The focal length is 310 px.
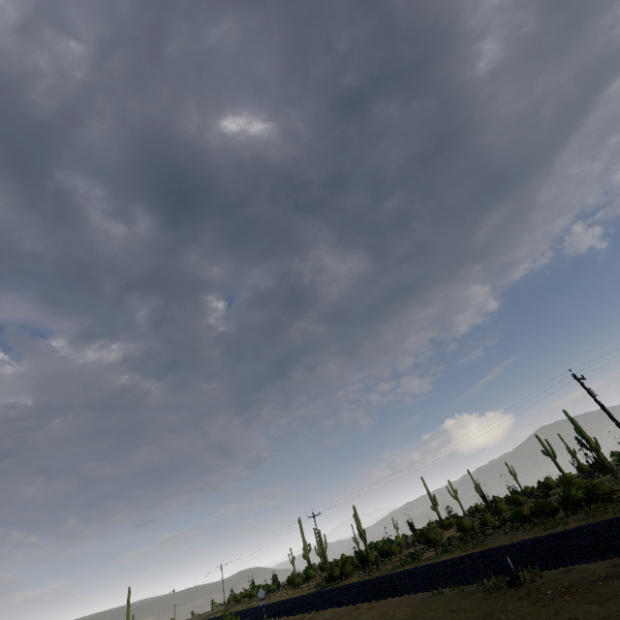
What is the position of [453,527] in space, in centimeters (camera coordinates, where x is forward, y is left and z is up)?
(5281, -2451, -3705)

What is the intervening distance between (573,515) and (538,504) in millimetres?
3283

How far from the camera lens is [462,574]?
18031mm

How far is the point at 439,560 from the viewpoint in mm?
26641

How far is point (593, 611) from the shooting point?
29.1 feet

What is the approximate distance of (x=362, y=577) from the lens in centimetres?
3450

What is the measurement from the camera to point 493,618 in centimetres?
1110

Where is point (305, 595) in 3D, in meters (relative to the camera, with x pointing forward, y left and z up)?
(38.50, 0.54, -35.43)

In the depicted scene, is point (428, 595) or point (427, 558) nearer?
point (428, 595)

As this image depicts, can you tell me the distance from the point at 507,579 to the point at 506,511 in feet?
105

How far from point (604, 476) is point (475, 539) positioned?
1045 inches

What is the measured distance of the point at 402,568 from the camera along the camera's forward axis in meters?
30.3

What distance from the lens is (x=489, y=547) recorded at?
2331cm

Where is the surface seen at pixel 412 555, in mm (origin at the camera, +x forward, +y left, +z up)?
(31766, -10473, -25164)

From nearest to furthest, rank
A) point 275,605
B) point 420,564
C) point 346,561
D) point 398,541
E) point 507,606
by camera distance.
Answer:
point 507,606
point 420,564
point 275,605
point 346,561
point 398,541

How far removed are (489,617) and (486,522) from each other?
27.4 metres

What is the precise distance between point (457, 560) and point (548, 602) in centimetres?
1537

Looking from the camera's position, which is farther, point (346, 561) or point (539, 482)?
point (539, 482)

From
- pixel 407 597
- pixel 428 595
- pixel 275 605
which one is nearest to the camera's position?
pixel 428 595

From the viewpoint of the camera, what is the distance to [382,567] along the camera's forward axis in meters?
33.8

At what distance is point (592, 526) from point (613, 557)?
806cm

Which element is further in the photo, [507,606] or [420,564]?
[420,564]

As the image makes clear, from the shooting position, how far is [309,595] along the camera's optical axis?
3694cm
